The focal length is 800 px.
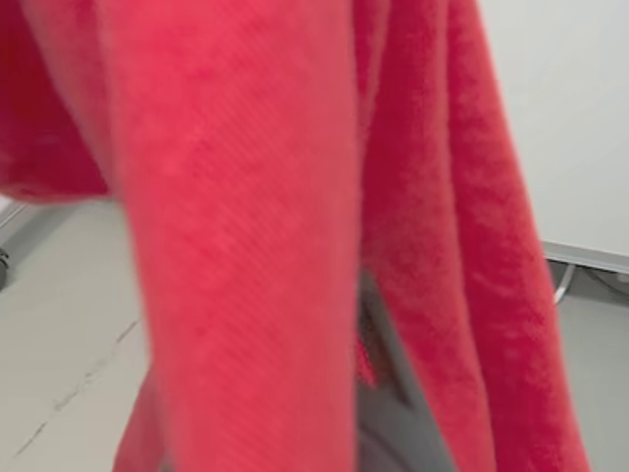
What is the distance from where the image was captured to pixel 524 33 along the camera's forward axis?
2.096 ft

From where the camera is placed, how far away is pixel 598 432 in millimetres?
683

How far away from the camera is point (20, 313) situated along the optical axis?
2.804ft

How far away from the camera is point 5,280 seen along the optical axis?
0.90 m

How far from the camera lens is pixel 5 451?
0.71 m

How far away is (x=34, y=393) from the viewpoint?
0.76 metres

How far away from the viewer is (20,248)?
94.2 cm

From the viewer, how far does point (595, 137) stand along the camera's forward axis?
0.67 meters

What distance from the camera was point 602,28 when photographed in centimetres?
61.3
